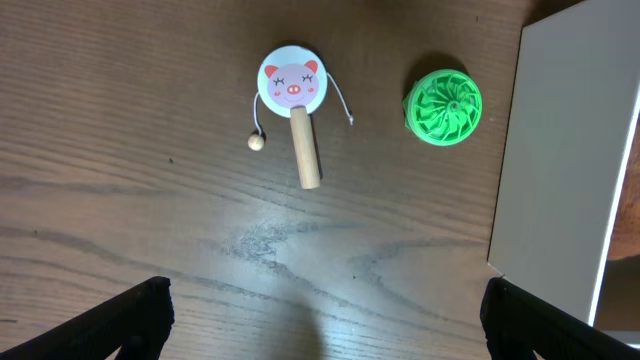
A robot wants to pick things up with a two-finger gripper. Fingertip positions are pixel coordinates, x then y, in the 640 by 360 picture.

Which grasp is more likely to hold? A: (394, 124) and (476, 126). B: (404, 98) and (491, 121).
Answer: A

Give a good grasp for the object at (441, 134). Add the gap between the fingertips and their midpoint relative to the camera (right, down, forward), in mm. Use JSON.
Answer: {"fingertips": [[434, 57], [439, 158]], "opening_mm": 73, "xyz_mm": [85, -53, 240]}

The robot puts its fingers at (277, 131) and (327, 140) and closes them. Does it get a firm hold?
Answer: Yes

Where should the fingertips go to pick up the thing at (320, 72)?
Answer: [[264, 116], [333, 66]]

